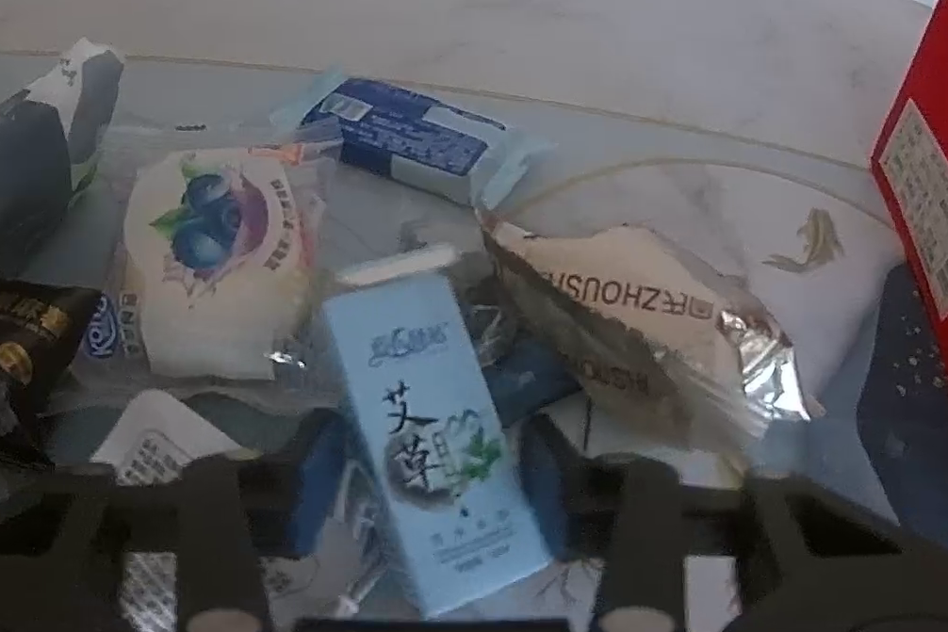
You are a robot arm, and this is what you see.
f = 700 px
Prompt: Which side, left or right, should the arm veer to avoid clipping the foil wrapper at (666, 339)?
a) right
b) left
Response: b

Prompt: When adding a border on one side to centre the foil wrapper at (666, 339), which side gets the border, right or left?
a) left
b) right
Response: b

